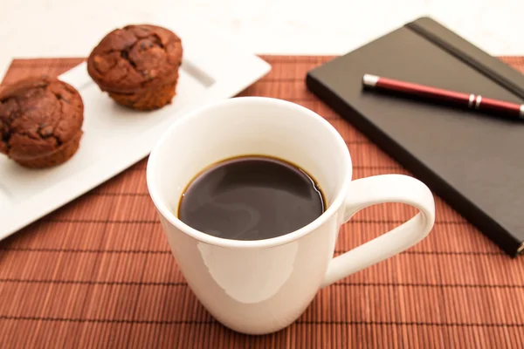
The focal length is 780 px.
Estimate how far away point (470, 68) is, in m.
0.528
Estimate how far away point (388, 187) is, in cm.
34.5
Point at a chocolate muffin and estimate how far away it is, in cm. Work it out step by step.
Position in the image: (137, 65)
Edges: (87, 65), (179, 65)
Size in the image = 179 - 87 = 92 px
Real size ≈ 6.2 cm
Distance = focal length × real size / size in the image = 780 × 6.2 / 92 = 52.6 cm
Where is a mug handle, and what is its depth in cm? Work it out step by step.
Position in the image: (395, 236)
Edges: (325, 286), (418, 181)
Size in the image = √((418 - 325)² + (286 - 181)²) = 140 px
Real size ≈ 6.4 cm
Distance = focal length × real size / size in the image = 780 × 6.4 / 140 = 35.7 cm
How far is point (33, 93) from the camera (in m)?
0.496
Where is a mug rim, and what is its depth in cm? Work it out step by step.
Position in the image: (245, 242)
Edges: (148, 181), (352, 174)
Size in the image = √((352 - 148)² + (181 - 174)²) = 204 px
Real size ≈ 8.6 cm
Distance = focal length × real size / size in the image = 780 × 8.6 / 204 = 32.9 cm
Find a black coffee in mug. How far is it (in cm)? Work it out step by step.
Position in the image: (251, 199)
Edges: (180, 202), (323, 195)
Size in the image = √((323 - 180)² + (202 - 195)²) = 143 px
Real size ≈ 7.1 cm
Distance = focal length × real size / size in the image = 780 × 7.1 / 143 = 38.7 cm
